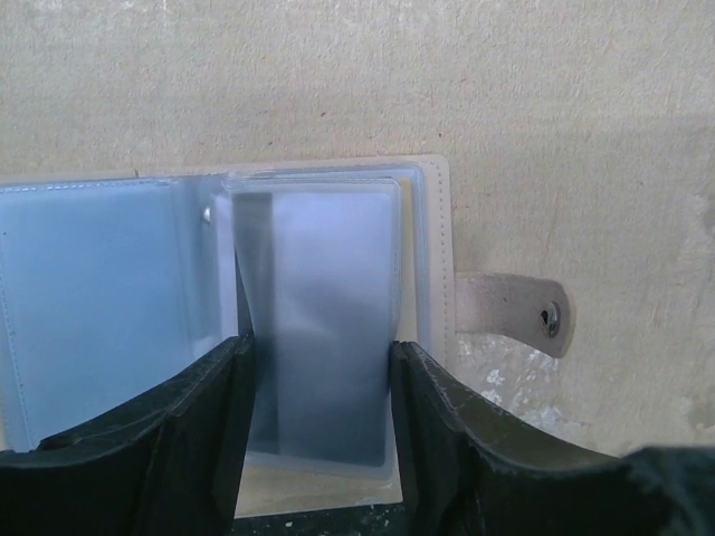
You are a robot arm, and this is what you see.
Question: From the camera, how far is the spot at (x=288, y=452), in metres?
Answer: ~0.154 meters

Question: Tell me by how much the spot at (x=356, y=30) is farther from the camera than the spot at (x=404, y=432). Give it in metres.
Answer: ~0.038 meters

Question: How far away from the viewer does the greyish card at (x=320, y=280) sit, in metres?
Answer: ~0.143 meters

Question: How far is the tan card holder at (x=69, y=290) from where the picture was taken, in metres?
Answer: ~0.150 meters

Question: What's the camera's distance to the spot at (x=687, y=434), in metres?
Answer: ~0.197 meters

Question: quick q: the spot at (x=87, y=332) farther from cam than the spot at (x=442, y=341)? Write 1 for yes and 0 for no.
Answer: 0

